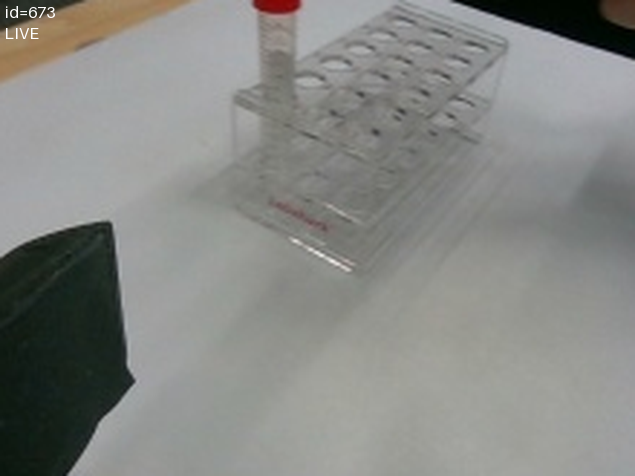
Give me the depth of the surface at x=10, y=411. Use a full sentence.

The surface at x=10, y=411 is at a depth of 0.066 meters.

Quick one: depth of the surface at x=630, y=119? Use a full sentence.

The depth of the surface at x=630, y=119 is 0.442 meters.

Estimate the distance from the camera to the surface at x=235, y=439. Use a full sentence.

The z-distance from the camera to the surface at x=235, y=439 is 0.247 meters.

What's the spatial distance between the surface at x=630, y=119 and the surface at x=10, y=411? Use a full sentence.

The surface at x=630, y=119 and the surface at x=10, y=411 are 0.470 meters apart.

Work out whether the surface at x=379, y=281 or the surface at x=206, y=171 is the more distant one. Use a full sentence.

Between the surface at x=379, y=281 and the surface at x=206, y=171, the more distant from the lens is the surface at x=206, y=171.

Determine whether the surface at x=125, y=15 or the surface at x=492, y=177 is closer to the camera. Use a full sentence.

The nearer to the camera, of the surface at x=125, y=15 and the surface at x=492, y=177, is the surface at x=492, y=177.

